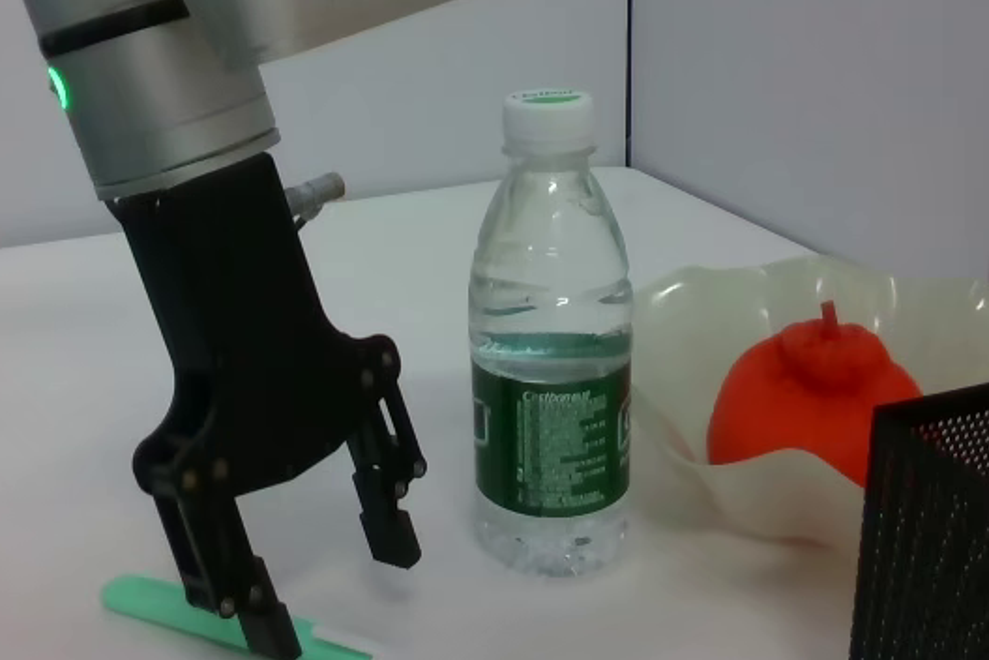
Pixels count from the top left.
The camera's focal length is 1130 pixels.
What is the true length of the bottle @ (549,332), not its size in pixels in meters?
0.177 m
